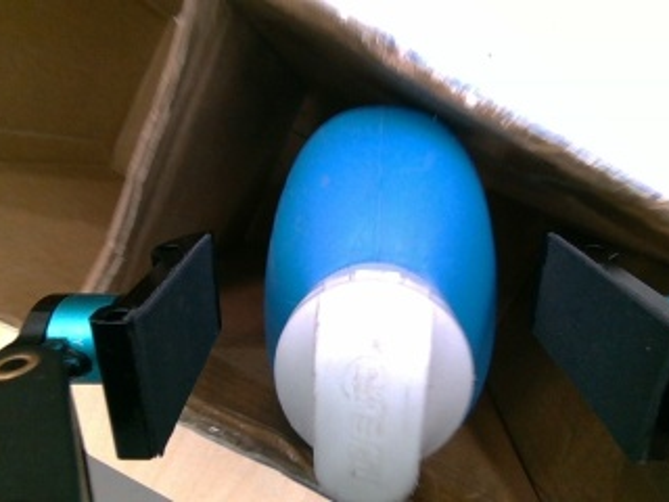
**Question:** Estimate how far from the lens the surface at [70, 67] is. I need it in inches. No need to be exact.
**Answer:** About 8 inches.

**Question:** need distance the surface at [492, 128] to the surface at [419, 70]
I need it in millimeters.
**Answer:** About 20 millimeters.

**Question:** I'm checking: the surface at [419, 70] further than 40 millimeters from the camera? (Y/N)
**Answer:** Y.

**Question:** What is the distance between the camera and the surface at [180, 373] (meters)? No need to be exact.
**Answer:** About 0.08 meters.

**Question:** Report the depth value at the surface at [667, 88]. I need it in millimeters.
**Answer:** About 235 millimeters.

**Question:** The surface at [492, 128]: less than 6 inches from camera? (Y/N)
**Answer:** Y.

